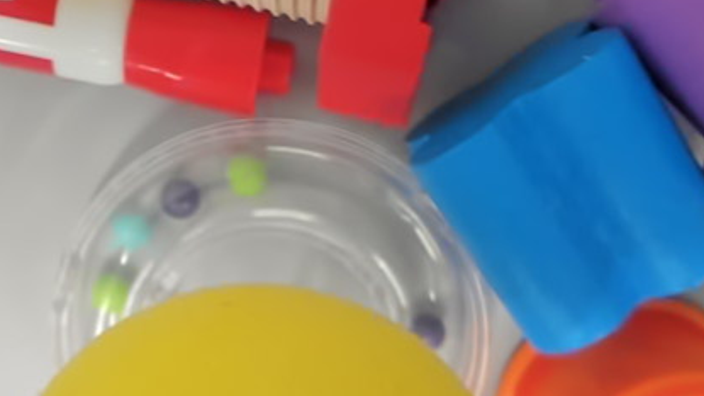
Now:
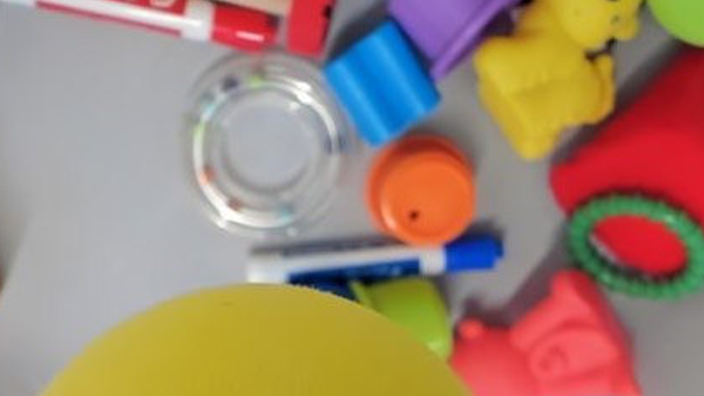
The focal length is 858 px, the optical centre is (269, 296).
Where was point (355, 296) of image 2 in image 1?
out of view
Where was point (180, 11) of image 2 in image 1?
[45, 11]
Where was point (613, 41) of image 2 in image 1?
out of view
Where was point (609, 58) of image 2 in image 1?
out of view
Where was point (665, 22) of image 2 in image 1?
out of view
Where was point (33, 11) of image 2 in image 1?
out of view
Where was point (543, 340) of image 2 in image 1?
out of view
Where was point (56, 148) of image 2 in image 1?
out of view
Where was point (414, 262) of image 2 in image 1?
out of view
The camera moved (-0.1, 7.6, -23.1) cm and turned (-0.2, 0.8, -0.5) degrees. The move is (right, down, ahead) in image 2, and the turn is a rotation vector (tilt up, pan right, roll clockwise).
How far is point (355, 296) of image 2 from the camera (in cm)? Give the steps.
Match in image 1: out of view, so can't triangulate
Estimated depth: about 40.0 cm
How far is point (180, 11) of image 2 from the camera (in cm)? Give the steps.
Match in image 1: (45, 11)
Lens distortion: small
Corrected for the turn = (45, 11) rotated by (0.2, -0.8, 0.5) degrees = (34, 5)
Parallax in x = 34 - 180 = -146 px
Pixels from centre = 34 - 269 = -235 px
Depth = (focal length * move right - pixels from centre * move ahead) / parallax = (858 * (-0.1) - (-235) * (-23.1)) / (-146) = (-85.8 - 5428.5) / (-146) = -5514.3 / (-146) = 37.8 cm
